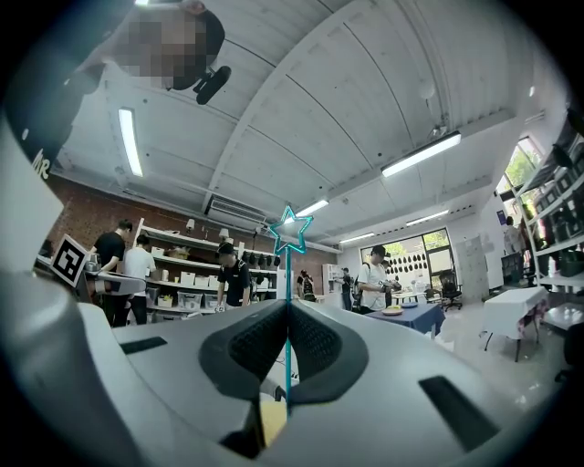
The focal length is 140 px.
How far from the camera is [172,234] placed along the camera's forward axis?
6.808ft

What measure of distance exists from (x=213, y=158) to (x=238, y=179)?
0.598 meters

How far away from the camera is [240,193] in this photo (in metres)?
2.788

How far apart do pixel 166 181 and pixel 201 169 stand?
1055mm

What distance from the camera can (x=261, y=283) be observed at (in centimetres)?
296.4

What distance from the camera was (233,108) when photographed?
1201 millimetres

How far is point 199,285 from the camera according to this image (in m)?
2.183

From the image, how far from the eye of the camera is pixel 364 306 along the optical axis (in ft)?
5.612

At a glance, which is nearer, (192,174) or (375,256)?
(375,256)

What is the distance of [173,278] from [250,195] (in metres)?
2.433

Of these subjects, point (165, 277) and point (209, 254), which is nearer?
point (165, 277)

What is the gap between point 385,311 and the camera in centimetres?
127.0

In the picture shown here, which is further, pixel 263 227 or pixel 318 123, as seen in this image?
pixel 263 227

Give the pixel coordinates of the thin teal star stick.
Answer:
(287, 273)

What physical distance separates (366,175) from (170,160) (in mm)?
3409

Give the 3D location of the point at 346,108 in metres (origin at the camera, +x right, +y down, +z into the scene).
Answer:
(0.627, -1.388, 1.188)

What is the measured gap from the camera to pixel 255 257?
3.072 m

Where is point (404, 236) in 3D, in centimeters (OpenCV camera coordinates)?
(428.7, 18.6, 432.8)
